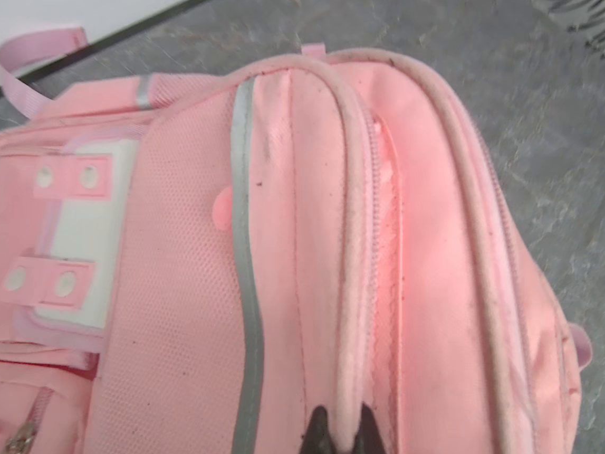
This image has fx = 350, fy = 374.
Question: How far from the camera would you say point <3, 442> is? No need to be exact.
Answer: 211 mm

Question: Can you tell how much farther the camera is from point <474, 79> than from point <186, 158>? No need to be exact.
Answer: 175 mm

Question: Hey, which is nearer the camera, point <154, 426> or point <237, 15>?
Answer: Point <154, 426>

Question: Give me the depth of point <271, 35>. No need to be exact.
Answer: 390 mm

